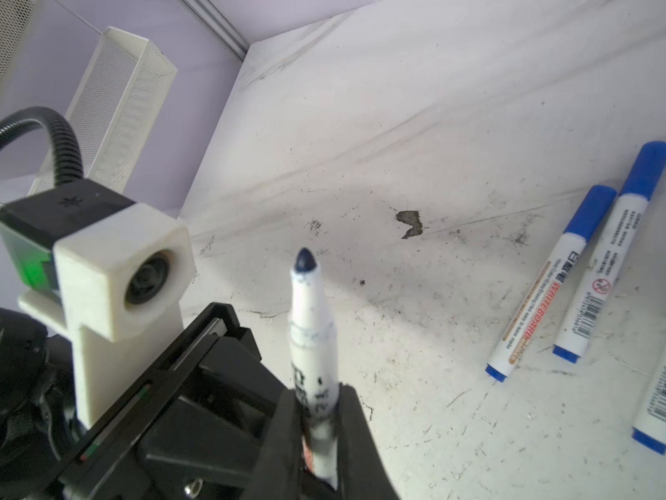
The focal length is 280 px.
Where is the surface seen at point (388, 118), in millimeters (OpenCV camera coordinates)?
(63, -143, 325)

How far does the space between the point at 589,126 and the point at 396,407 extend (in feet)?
0.821

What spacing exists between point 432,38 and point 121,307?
38.1cm

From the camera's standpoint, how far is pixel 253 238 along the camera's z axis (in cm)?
41.8

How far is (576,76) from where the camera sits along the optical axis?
22.7 centimetres

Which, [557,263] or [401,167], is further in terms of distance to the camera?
[401,167]

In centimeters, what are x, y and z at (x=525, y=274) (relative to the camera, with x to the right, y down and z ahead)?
(14.0, 1.6, 21.6)

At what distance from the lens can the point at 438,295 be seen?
0.246m

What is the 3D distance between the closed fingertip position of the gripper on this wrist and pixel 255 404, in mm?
37

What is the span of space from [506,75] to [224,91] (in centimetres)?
60.2

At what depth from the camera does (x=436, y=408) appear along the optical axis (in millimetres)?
226

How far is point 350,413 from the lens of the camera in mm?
80

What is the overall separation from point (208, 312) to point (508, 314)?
0.208 meters

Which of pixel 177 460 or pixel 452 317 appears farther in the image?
pixel 452 317

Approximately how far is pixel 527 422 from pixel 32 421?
0.284 metres

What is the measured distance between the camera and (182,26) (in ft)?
1.797

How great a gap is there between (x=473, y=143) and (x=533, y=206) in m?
0.075

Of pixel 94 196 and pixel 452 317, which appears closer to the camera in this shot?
pixel 94 196

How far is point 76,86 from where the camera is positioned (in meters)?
0.453

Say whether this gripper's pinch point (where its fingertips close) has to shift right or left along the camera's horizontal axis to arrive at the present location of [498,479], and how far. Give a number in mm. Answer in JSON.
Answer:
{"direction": "right", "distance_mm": 115}

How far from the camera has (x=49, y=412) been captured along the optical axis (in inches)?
5.19

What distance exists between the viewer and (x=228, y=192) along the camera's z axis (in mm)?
498

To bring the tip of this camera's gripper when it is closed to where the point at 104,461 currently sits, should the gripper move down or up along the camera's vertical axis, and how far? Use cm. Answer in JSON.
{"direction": "down", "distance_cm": 2.2}

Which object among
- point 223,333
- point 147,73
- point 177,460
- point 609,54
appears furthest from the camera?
point 147,73

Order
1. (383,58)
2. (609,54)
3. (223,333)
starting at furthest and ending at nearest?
(383,58) > (609,54) > (223,333)

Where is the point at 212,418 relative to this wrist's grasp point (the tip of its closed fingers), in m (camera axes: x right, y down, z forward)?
(-0.040, 0.014, 0.014)

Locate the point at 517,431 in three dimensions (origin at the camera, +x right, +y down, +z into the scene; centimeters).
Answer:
(12.1, 11.2, 19.6)
